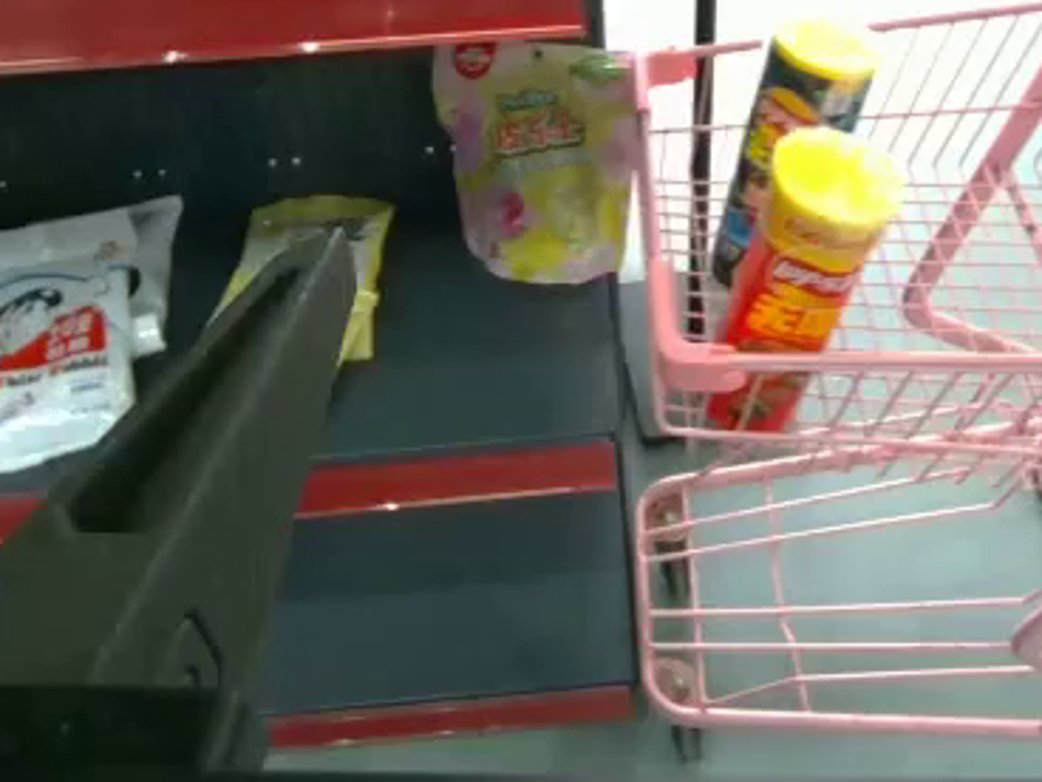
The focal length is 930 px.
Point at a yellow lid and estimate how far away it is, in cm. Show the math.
Pixel: (828, 49)
Edges: (777, 36), (876, 62)
Apparent size = √((876 - 777)² + (62 - 36)²) = 102 px
Actual size ≈ 6.1 cm
Distance from the camera = focal length × actual size / apparent size = 930 × 6.1 / 102 = 55.6 cm
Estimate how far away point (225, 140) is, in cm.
83.6
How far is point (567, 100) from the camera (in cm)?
75.4
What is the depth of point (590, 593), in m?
1.05
